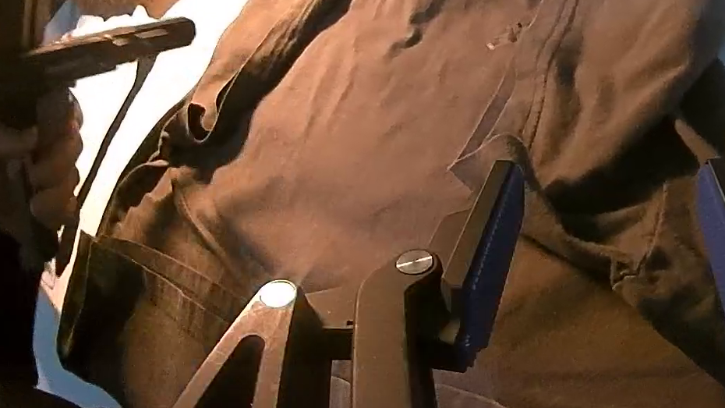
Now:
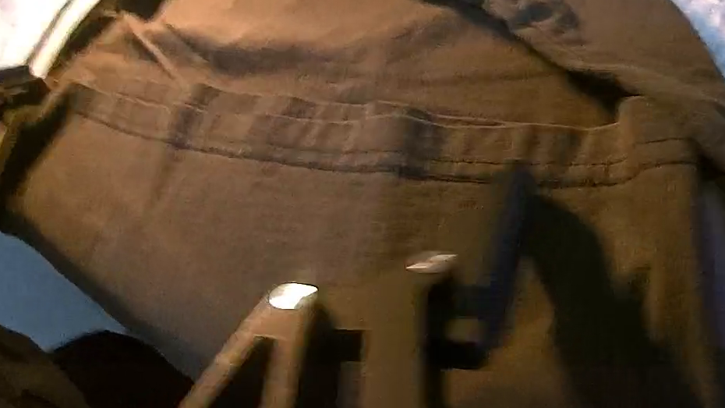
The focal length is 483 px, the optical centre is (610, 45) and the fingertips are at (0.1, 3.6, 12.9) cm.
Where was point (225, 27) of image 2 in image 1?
[284, 230]
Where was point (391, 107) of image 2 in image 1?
out of view
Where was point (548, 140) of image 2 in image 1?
out of view
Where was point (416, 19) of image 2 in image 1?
[526, 286]
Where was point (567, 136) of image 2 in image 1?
out of view
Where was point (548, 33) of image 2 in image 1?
[697, 324]
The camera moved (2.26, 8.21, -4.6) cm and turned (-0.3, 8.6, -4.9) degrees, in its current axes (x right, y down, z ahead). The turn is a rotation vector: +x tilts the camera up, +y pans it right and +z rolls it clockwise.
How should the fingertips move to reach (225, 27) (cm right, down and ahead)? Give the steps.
Same point in image 1: (284, 230)
Lens distortion: too large to triangulate
Depth by eye ≈ 19.6 cm
Right of the camera ≈ -20.4 cm
Down from the camera ≈ -1.0 cm
From the fingertips = (right, down, depth) − fingertips = (-20.4, -1.0, 19.6) − (0.1, 3.6, 12.9) = (-20.5, -4.6, 6.7) cm
Between the fingers? no
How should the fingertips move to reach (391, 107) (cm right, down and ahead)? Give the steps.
Same point in image 1: out of view, so can't triangulate
Depth by eye ≈ 15.1 cm
Right of the camera ≈ -7.4 cm
Down from the camera ≈ 2.1 cm
From the fingertips = (right, down, depth) − fingertips = (-7.4, 2.1, 15.1) − (0.1, 3.6, 12.9) = (-7.5, -1.5, 2.2) cm
Between the fingers? no
